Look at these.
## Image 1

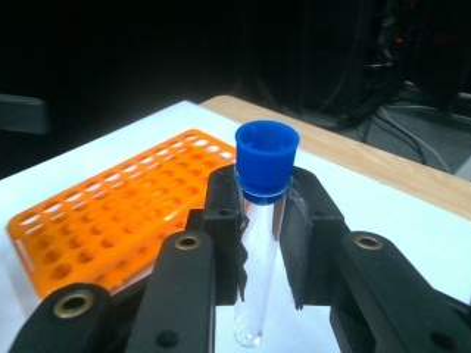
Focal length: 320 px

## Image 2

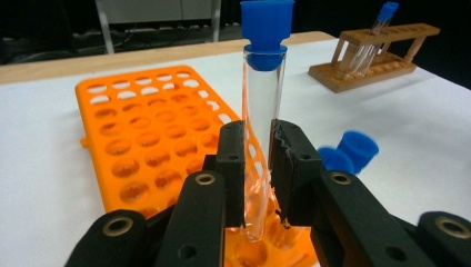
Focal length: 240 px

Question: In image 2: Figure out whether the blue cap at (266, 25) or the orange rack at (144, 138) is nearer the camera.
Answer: The blue cap.

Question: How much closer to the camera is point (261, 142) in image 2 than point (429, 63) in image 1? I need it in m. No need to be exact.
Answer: 1.58 meters.

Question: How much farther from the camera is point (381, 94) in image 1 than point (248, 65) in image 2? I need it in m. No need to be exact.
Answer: 1.72 meters.

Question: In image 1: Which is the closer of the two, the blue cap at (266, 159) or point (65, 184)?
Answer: The blue cap at (266, 159).

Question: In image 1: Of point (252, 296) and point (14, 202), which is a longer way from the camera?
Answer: Point (14, 202).

